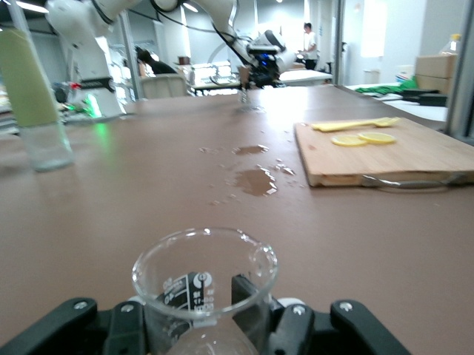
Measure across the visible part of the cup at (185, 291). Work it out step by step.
True span ≈ 5.3 cm
Edge pixels: (137, 291), (269, 291)
Apparent span = 269 − 137 = 132 px
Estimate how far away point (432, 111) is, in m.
0.76
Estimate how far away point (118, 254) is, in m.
0.26
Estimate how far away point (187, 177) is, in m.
0.44
